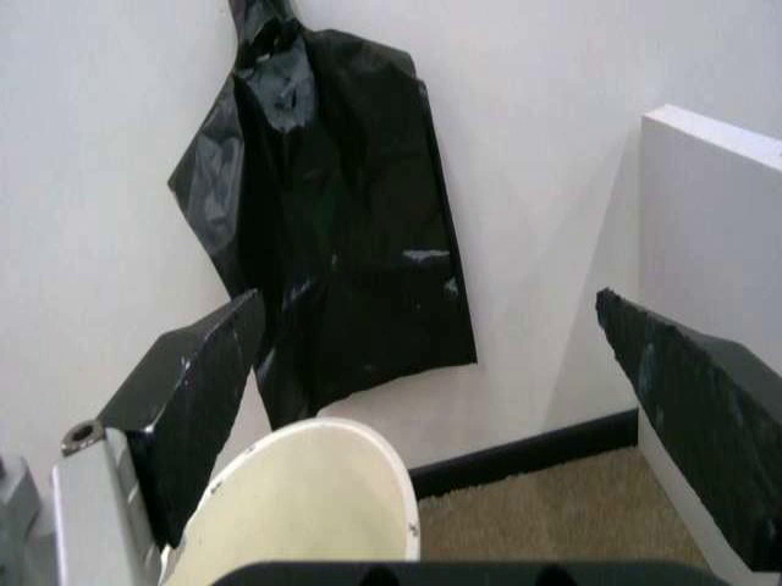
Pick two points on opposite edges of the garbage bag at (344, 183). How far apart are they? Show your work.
True size ~ 24.8 cm
Opposite edges: (196, 233), (438, 152)
Size in the image = sqrt((438 - 196)**2 + (233 - 152)**2) = 255 px
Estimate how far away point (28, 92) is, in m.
0.446
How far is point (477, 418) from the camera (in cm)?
61.8
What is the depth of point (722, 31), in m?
0.424
